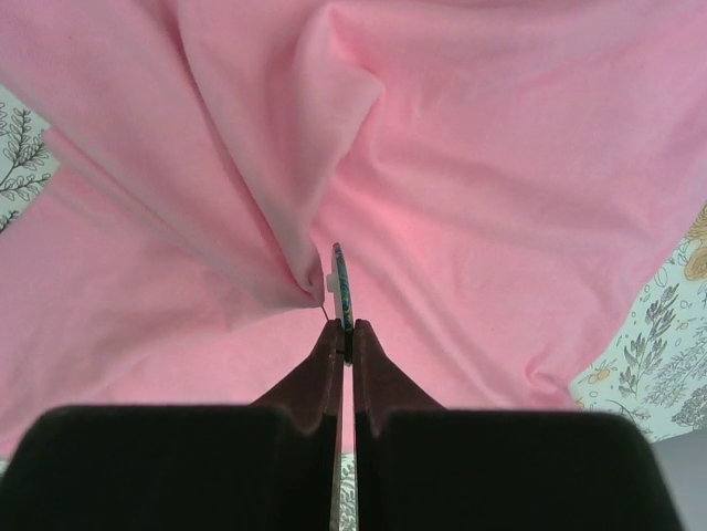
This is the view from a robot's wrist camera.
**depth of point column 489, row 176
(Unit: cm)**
About 21.8 centimetres.

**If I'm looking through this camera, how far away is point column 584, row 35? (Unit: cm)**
About 18.4 centimetres.

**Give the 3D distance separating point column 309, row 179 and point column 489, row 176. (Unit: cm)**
About 9.4 centimetres.

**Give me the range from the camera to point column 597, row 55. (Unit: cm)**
About 19.5 centimetres.

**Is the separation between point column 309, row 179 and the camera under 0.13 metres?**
No.

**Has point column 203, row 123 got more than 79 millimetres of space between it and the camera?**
Yes.

